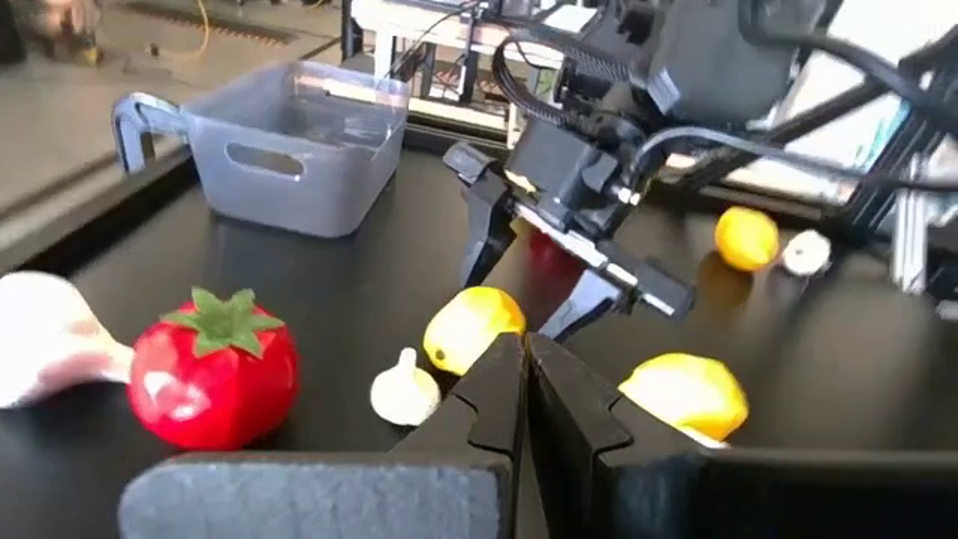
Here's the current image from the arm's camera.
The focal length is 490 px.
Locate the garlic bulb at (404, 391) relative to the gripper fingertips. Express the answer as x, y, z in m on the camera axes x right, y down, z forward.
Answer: [-0.050, 0.042, 0.142]
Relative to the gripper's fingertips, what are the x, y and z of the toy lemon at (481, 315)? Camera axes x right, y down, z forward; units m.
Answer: [-0.011, 0.005, 0.170]
